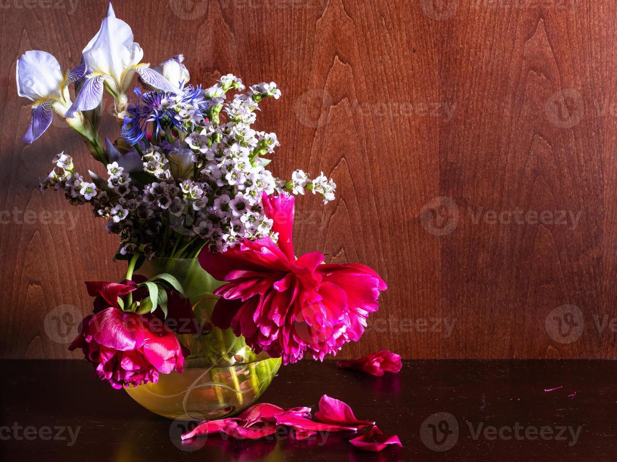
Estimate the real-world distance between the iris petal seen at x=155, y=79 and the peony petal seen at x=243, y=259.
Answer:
Just about 192 mm.
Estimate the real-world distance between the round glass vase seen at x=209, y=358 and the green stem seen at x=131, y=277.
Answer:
Just about 107 mm.
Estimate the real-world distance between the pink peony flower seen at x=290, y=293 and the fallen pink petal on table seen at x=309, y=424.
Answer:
Just about 154 mm.
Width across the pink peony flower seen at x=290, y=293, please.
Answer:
I'd estimate 163 mm.
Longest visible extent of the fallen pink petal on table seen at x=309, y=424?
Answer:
Roughly 79 mm at its longest.
